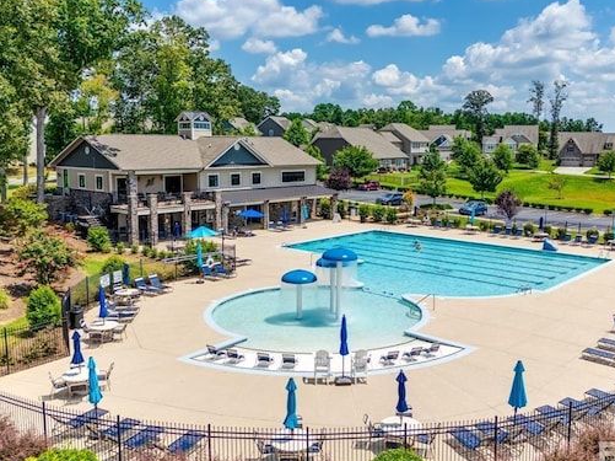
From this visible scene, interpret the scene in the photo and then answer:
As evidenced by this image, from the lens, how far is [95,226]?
3869cm

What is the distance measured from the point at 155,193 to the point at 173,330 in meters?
21.1

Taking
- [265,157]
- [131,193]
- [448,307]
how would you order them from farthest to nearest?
1. [265,157]
2. [131,193]
3. [448,307]

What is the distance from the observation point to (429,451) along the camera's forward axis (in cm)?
1285

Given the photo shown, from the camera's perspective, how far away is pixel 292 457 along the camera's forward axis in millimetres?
12251

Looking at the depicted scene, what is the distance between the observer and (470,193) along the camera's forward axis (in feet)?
230

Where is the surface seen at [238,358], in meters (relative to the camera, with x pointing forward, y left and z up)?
(18.92, 2.23, -4.15)

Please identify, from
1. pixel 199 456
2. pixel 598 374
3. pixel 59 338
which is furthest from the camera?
pixel 59 338

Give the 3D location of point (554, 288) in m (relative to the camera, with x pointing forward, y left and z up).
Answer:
(27.93, -12.18, -2.85)

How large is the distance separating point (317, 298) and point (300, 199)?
910 inches

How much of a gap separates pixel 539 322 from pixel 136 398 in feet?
50.1

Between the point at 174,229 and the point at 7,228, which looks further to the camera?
the point at 174,229

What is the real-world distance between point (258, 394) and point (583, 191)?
71.1 m

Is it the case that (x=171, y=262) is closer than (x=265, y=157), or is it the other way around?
(x=171, y=262)

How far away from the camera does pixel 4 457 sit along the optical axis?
40.0 feet

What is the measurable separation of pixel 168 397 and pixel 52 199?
3031 cm

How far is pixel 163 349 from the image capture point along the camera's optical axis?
19.9 m

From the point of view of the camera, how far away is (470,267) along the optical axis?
34.5 m

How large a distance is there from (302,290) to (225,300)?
3.54 metres

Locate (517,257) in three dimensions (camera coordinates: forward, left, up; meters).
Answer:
(36.91, -13.67, -1.76)

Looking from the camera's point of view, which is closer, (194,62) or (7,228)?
(7,228)

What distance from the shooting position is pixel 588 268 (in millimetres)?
32924

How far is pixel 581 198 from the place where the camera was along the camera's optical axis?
7165 centimetres
